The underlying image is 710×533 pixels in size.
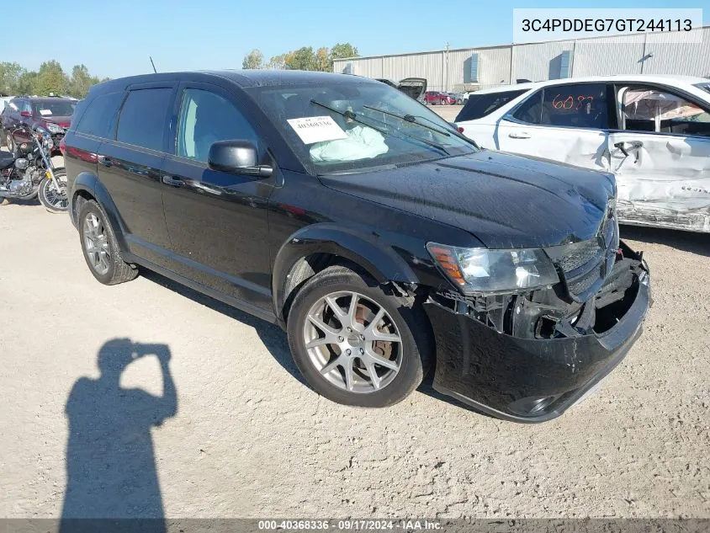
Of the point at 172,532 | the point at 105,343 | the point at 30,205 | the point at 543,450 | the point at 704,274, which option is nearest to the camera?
the point at 172,532

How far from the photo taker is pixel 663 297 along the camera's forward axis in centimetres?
462

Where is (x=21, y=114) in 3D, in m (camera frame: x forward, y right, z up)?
(14.76, -8.74, 3.99)

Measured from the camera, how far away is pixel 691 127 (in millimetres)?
5686

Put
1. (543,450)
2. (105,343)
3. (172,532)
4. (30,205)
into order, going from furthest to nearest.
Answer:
(30,205), (105,343), (543,450), (172,532)

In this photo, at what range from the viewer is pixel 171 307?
480 cm

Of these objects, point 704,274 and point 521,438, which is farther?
point 704,274

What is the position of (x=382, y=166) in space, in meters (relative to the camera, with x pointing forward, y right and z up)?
(3.40, 0.16, 0.60)

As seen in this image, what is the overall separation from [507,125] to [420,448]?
15.4 ft

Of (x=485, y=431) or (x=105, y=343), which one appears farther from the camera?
(x=105, y=343)

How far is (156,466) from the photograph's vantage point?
2.83 metres

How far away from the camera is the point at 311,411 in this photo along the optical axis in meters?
3.26

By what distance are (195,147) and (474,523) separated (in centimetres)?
292

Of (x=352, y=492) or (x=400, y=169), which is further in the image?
(x=400, y=169)

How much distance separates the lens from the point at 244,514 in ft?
8.26

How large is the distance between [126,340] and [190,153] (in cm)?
148

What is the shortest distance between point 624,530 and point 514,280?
112 cm

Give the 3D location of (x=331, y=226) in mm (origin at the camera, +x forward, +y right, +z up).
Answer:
(2986, -127, 214)

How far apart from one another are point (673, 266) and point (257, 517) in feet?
15.1

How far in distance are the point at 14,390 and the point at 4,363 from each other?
1.51 ft

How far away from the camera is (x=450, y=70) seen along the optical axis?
6576 cm

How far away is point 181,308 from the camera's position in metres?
4.78

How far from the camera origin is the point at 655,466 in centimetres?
270
